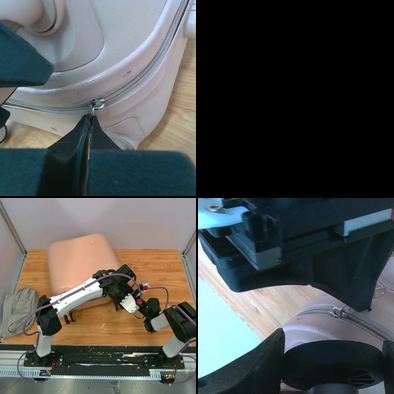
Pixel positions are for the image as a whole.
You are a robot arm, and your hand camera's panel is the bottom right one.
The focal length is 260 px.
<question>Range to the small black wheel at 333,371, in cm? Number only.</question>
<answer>11.5</answer>
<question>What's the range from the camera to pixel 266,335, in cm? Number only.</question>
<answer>61.0</answer>
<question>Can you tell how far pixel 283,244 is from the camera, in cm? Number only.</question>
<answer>10.8</answer>
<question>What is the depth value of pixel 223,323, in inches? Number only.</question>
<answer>24.5</answer>
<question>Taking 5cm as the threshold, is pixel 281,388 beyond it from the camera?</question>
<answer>yes</answer>
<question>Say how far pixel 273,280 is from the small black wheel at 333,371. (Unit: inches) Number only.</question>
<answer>1.9</answer>
